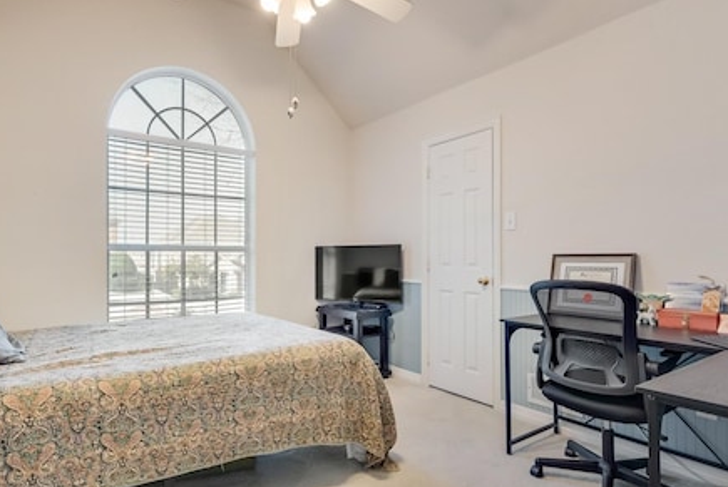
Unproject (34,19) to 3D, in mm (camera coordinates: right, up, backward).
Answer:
(-2350, 1591, -2921)

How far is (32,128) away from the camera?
291 cm

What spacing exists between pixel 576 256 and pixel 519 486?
1397 millimetres

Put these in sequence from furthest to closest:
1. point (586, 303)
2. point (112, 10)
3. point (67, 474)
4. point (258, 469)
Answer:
1. point (112, 10)
2. point (586, 303)
3. point (258, 469)
4. point (67, 474)

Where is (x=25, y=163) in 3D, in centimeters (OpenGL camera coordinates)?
(-239, 56, -288)

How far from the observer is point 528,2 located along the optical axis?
9.23 feet

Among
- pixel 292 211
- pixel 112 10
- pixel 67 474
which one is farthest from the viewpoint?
pixel 292 211

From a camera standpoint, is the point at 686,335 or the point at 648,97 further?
the point at 648,97

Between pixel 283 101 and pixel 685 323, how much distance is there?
3.52 metres

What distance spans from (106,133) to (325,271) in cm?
224

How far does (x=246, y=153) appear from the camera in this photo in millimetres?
4033

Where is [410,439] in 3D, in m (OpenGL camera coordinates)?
(0.28, -1.22, -2.72)

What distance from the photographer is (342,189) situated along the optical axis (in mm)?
4636

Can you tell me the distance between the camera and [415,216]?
400 cm

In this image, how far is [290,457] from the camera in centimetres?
244

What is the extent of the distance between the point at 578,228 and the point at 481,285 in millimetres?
829

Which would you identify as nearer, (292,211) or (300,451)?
(300,451)

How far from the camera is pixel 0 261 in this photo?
109 inches

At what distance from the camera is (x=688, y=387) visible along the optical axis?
4.43 feet

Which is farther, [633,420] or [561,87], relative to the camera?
[561,87]

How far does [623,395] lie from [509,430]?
76cm

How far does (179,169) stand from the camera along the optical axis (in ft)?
12.2

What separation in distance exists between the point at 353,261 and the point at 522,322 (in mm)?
1951
